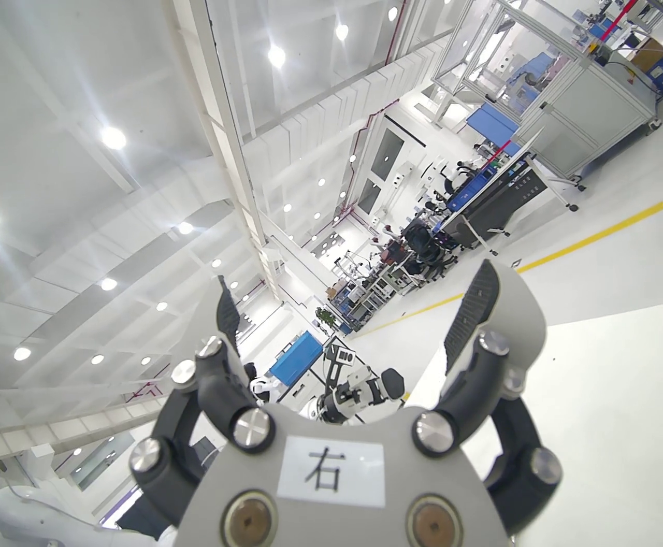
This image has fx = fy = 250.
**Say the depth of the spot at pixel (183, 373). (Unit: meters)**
I'd say 0.07 m.

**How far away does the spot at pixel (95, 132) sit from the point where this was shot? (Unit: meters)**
The spot at pixel (95, 132) sits about 2.29 m away.

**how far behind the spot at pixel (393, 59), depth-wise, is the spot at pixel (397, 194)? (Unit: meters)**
1.60 m.

